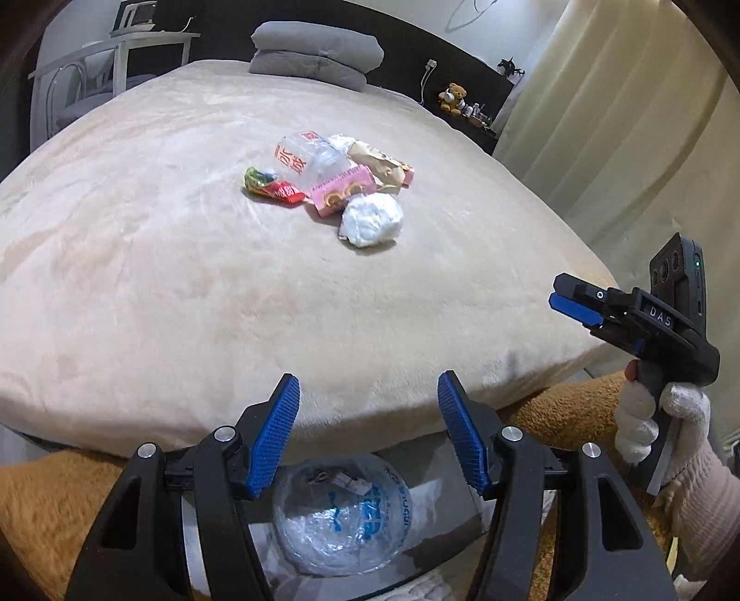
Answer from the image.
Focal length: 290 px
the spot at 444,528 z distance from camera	0.537 metres
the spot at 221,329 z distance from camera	0.179 metres
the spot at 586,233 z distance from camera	1.149 metres
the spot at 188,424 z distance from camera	0.152 metres
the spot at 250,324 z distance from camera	0.191 metres
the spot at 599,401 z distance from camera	0.276 metres
